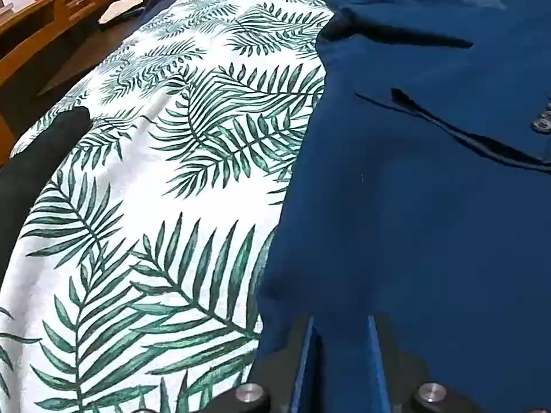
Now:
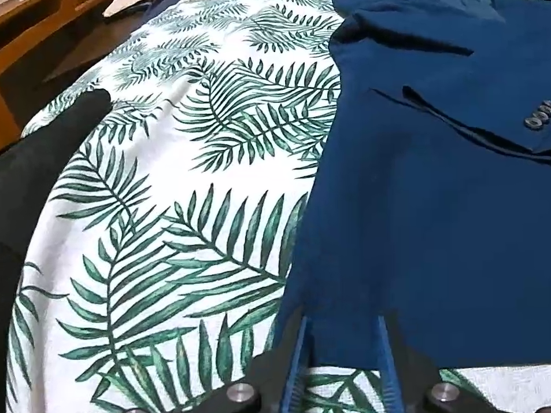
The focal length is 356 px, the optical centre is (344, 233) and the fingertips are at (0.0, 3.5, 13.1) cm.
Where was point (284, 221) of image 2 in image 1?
[253, 259]
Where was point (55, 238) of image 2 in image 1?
[26, 278]
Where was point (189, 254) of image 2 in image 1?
[155, 298]
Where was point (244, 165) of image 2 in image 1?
[218, 189]
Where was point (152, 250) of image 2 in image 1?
[119, 292]
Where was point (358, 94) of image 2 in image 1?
[342, 98]
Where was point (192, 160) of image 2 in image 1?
[166, 183]
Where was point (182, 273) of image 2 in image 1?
[147, 320]
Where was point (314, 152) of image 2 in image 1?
[292, 171]
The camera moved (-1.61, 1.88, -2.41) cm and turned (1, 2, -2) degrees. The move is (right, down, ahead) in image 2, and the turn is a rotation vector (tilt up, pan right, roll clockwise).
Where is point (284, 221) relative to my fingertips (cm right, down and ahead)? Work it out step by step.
Match in image 1: (253, 259)
Lens distortion: small
Without the rotation = (253, 259) rotated by (-1, -2, 2) degrees = (239, 262)
Shift in x = 239 − 284 = -45 px
Pixels from centre = 239 − 344 = -105 px
Depth = (focal length × move right − pixels from centre × move ahead) ÷ shift = (356 × (-1.61) − (-105) × (-2.41)) ÷ (-45) = (-573.16 − 253.05) ÷ (-45) = -826.21 ÷ (-45) = 18.4 cm
Right of the camera = (x − centre x) × depth ÷ focal length = (284 − 344) × 18.4 ÷ 356 = -3.1 cm
Down from the camera = (y − centre y) × depth ÷ focal length = (221 − 233) × 18.4 ÷ 356 = -0.6 cm
Offset = (right, down, depth) − fingertips = (-3.1, -0.6, 18.4) − (0.0, 3.5, 13.1) = (-3.1, -4.1, 5.3) cm
Would the fingertips close on that exact spot? no
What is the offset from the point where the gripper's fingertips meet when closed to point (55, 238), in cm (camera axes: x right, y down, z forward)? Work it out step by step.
Match in image 1: (26, 278)
Lens distortion: too large to triangulate
Depth by eye ≈ 15.7 cm
Right of the camera ≈ -16.9 cm
Down from the camera ≈ 0.3 cm
Offset = (right, down, depth) − fingertips = (-16.9, 0.3, 15.7) − (0.0, 3.5, 13.1) = (-16.9, -3.2, 2.6) cm
Would the fingertips close on that exact spot? no
